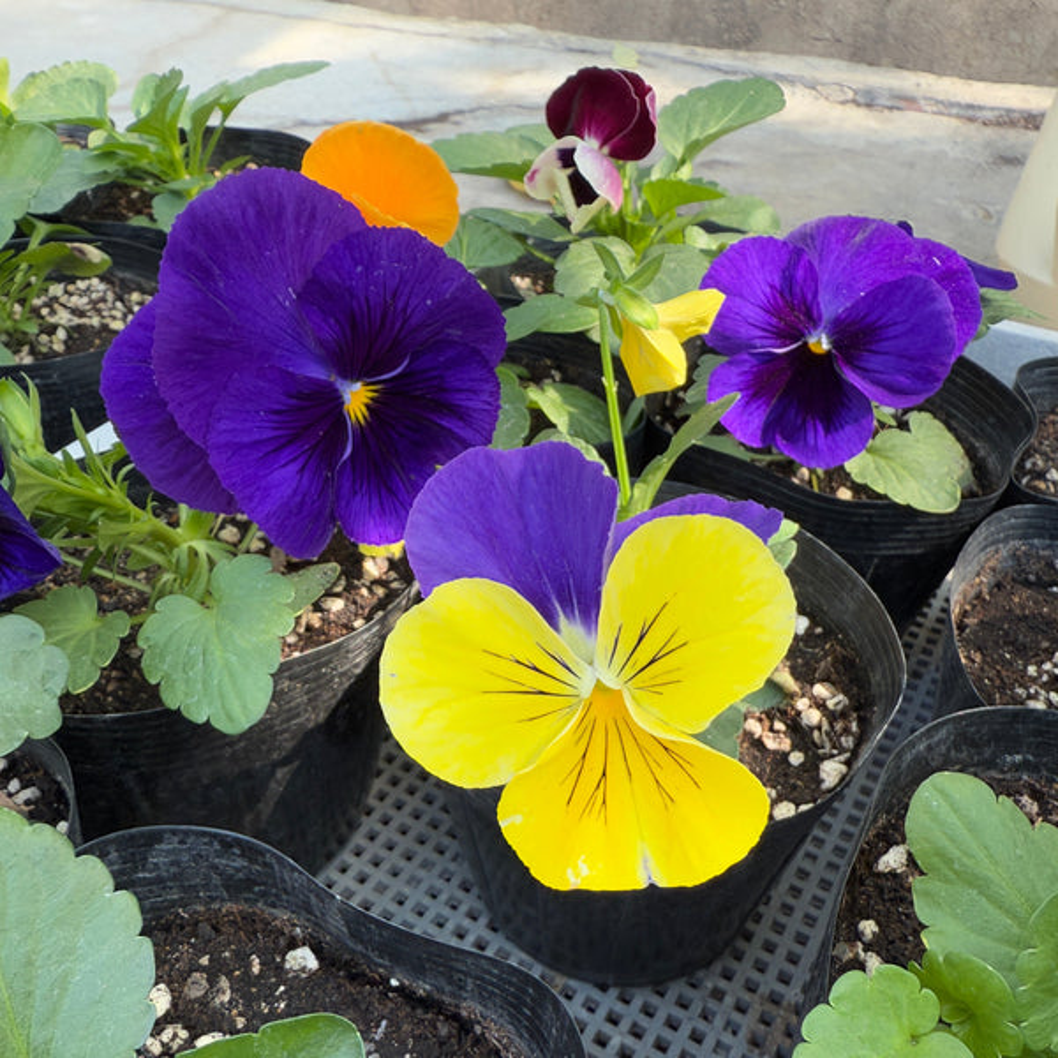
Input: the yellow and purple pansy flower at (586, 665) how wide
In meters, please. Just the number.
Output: 0.069
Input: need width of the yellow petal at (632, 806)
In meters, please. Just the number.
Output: 0.045
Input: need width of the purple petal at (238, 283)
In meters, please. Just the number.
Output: 0.050
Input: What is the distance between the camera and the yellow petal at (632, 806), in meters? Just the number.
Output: 0.303
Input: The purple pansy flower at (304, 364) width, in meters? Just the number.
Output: 0.072
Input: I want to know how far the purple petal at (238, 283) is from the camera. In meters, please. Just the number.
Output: 0.329
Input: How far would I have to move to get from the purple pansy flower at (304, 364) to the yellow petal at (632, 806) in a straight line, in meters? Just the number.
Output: 0.108
